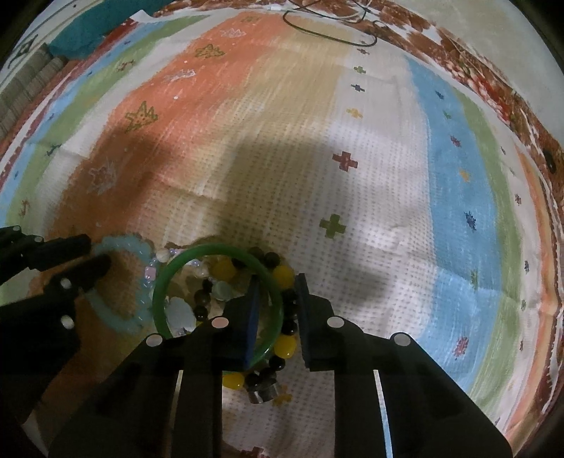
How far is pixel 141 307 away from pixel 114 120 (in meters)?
0.181

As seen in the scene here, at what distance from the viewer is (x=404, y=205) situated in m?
0.145

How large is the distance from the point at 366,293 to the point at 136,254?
148 millimetres

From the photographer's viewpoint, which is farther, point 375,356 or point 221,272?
point 221,272

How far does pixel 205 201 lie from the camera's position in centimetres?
13.4

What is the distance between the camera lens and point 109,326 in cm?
10.1

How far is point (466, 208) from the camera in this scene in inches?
6.02

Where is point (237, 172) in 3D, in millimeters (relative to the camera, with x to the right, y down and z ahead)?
(-30, -40, 143)

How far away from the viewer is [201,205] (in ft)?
0.436

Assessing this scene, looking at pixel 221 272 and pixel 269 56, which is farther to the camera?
pixel 269 56

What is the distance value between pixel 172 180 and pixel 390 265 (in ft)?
0.523

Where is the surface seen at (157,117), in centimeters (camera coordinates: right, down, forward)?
(-11.2, -10.2, 15.2)

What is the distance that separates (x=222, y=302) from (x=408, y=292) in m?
0.119

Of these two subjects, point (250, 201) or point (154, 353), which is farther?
point (250, 201)

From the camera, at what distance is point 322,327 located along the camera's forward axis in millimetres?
77

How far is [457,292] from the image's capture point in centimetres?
12.5

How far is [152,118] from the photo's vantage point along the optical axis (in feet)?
0.498
